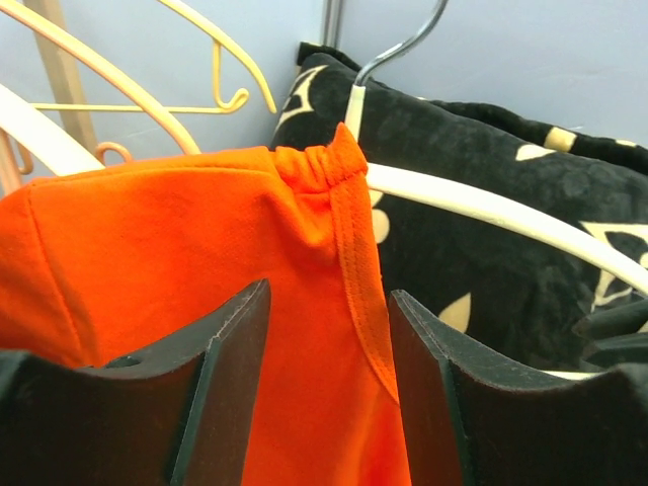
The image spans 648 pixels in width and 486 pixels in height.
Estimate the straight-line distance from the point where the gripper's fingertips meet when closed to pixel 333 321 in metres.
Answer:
0.01

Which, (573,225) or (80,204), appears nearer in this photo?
(80,204)

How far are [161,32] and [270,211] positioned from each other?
20.70 inches

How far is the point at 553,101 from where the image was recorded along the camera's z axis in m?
0.58

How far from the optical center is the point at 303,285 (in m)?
0.15

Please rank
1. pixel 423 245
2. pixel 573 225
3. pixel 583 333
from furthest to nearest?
1. pixel 423 245
2. pixel 573 225
3. pixel 583 333

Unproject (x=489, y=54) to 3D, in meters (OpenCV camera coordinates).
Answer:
(0.249, -0.301, 0.611)

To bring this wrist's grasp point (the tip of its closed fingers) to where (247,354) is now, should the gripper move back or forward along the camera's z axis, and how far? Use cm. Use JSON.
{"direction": "back", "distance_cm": 3.8}

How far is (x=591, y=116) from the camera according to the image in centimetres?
56.0

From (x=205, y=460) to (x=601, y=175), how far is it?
0.54m

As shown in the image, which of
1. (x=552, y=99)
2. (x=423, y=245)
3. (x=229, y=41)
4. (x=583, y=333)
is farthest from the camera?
(x=552, y=99)

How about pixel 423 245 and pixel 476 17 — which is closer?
pixel 423 245

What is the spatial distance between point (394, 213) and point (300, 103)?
255 mm

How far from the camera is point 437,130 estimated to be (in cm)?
53.4

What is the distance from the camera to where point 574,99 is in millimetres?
566

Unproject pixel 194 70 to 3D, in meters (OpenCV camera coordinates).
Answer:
(-0.205, -0.267, 0.595)

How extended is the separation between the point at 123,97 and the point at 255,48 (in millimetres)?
241

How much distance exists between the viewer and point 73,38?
19.9 cm

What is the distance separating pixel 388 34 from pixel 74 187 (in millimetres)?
688

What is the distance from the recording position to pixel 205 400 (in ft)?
0.25

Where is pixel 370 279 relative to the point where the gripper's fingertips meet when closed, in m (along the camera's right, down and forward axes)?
(0.015, -0.007, -0.009)

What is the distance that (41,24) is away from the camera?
19.4 cm

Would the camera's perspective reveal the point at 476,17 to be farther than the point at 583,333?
Yes

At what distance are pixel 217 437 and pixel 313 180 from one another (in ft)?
0.27

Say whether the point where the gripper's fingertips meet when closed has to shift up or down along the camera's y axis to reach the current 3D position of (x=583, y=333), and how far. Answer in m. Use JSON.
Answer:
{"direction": "down", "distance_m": 0.027}

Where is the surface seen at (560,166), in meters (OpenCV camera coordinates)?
(0.282, -0.098, 0.480)

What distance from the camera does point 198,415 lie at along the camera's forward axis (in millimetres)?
72
